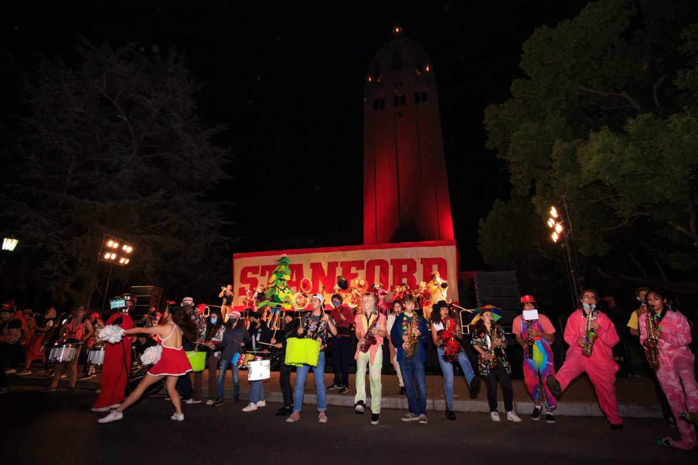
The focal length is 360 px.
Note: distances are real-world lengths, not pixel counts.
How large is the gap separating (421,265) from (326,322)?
902 cm

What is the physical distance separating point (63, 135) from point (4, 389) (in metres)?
12.5

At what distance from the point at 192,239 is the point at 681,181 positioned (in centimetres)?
2011

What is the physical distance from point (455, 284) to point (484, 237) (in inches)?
390

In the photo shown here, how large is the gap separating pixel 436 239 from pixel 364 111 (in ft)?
46.0

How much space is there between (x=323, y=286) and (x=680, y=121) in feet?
39.1

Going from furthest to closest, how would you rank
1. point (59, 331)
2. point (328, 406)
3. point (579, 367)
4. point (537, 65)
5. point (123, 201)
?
point (123, 201) > point (537, 65) > point (59, 331) > point (328, 406) > point (579, 367)

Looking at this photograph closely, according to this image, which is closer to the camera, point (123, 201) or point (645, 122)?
point (645, 122)

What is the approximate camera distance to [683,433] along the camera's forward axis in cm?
411

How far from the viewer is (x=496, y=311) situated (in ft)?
21.6

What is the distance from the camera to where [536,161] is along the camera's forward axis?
1384cm

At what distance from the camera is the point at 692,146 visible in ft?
27.9

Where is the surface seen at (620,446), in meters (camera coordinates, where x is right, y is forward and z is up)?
(3.11, 4.18, -2.46)

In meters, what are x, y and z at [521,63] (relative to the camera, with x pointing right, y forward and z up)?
(6.45, 13.64, 6.34)

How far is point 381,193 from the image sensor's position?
30.2m

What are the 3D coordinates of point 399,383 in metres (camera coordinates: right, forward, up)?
(1.04, 7.55, -3.13)

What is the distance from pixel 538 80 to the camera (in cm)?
1330

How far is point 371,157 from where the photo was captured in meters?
31.6

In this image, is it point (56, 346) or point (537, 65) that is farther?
point (537, 65)

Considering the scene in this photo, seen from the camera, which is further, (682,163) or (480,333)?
(682,163)

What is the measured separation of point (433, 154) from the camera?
29953mm

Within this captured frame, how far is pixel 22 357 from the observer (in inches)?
570

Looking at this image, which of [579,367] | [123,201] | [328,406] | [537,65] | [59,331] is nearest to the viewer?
[579,367]
